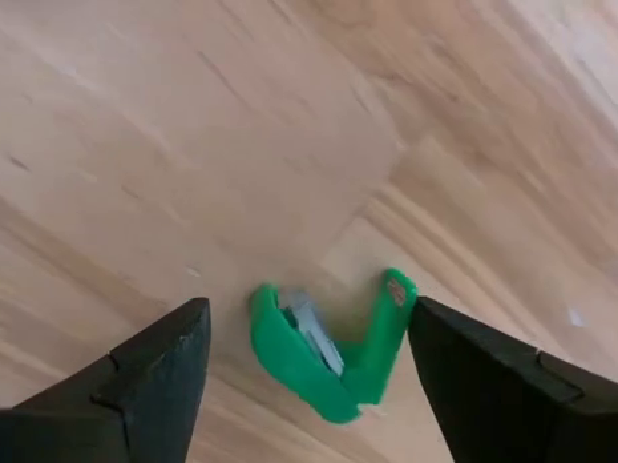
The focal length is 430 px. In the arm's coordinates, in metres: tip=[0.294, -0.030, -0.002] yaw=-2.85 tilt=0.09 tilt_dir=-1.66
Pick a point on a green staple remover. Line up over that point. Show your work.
Green staple remover: pixel (336, 373)
Going straight down, the gripper lands at: (313, 305)
Error right in the image ≈ 0.007 m
Error up in the image ≈ -0.018 m
Image right, in the arm's axes = (cos(yaw), sin(yaw)) = (cos(-2.85), sin(-2.85)) = (-0.958, -0.287)
Image up, in the arm's axes = (-sin(yaw), cos(yaw)) = (0.287, -0.958)
Move = error right * image right + error up * image up = 0.007 * (-0.958, -0.287) + (-0.018) * (0.287, -0.958) = (-0.012, 0.015) m
New position = tip + move = (0.294, -0.030) + (-0.012, 0.015) = (0.282, -0.015) m
Distance to move = sqrt((-0.012)^2 + 0.015^2) = 0.019 m
Lined up before the move (within 0.02 m)? 0.019 < 0.02, so yes
